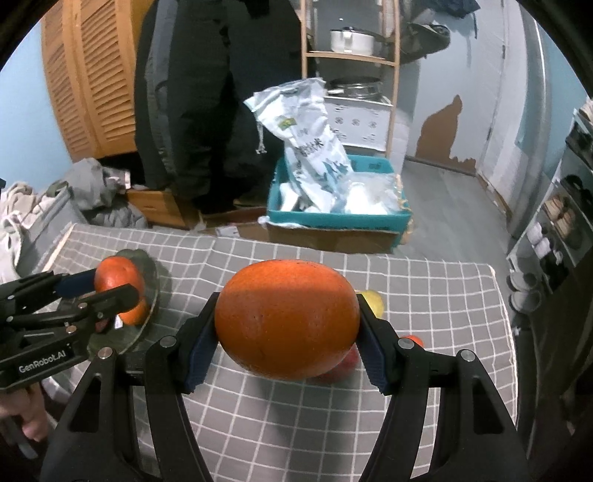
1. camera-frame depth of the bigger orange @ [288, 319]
7.5 cm.
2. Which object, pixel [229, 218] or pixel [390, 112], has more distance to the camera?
Pixel [229, 218].
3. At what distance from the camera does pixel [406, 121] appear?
84.9 cm.
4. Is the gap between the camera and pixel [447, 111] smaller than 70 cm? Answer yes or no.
No.
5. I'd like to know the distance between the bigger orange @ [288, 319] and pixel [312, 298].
1.2 cm.
